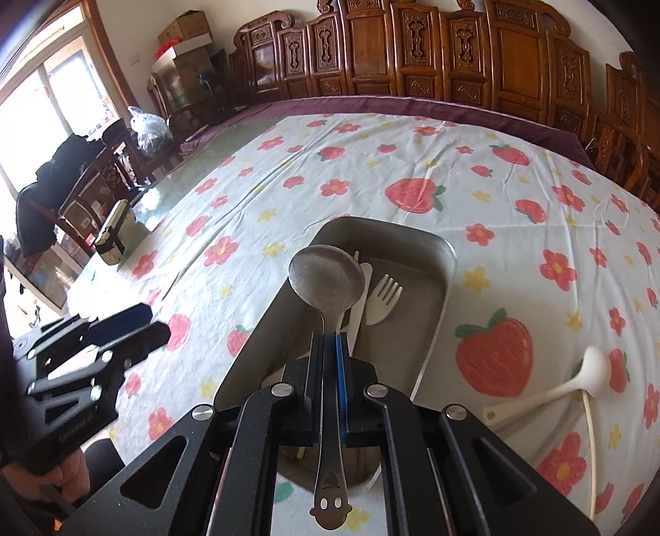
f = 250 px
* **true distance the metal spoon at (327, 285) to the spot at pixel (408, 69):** 121.6 centimetres.
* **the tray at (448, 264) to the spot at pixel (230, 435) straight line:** 19.4 centimetres.
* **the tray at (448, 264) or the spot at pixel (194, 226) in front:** The tray at (448, 264).
